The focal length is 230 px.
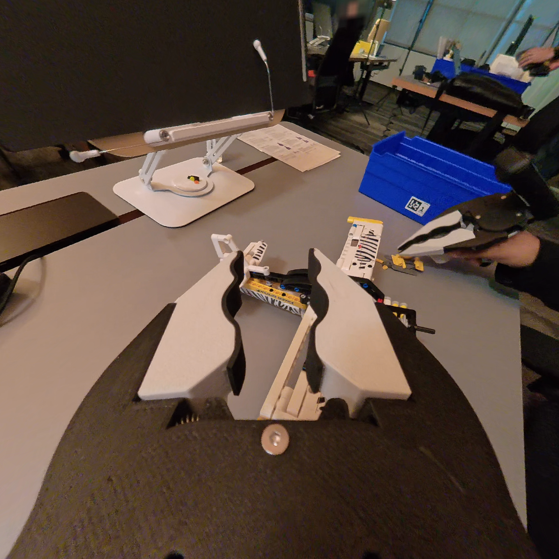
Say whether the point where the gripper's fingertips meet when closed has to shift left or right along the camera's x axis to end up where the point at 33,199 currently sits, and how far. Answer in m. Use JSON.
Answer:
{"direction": "left", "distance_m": 0.384}

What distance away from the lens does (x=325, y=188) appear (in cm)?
55.5

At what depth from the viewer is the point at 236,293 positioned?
10.4 cm

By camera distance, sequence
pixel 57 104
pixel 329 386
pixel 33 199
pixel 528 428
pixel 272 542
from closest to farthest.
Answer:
pixel 272 542 < pixel 329 386 < pixel 57 104 < pixel 528 428 < pixel 33 199

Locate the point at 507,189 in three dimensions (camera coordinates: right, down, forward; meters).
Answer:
(0.527, -0.209, 0.543)

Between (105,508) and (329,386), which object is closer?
(105,508)

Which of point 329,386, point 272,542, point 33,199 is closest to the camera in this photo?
point 272,542

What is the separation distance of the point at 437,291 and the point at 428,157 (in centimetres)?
41.0

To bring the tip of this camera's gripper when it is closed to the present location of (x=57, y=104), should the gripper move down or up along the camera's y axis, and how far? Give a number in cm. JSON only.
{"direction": "up", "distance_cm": 14.3}

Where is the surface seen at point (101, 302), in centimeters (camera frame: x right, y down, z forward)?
(-21.1, 2.7, 27.7)

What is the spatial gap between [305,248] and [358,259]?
5.97 inches

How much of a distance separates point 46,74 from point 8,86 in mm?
30

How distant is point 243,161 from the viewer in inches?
22.36

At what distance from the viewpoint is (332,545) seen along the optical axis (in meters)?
0.038

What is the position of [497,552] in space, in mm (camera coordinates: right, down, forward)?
(35, 43, 37)

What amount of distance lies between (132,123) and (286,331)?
0.292 meters

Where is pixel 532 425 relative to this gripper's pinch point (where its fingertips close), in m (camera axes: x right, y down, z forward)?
(0.304, 0.190, 0.130)

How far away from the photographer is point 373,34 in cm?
306.9

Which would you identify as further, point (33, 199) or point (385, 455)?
point (33, 199)

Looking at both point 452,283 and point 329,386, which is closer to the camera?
point 329,386

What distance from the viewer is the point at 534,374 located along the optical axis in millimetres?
405

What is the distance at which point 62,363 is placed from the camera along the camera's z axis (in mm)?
230

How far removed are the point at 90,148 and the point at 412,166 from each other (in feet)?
6.933

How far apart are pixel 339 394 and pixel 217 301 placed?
2.20 inches

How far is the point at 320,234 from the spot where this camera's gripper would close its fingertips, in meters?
0.302

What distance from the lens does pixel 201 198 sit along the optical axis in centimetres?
43.8

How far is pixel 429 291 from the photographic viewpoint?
1.267ft
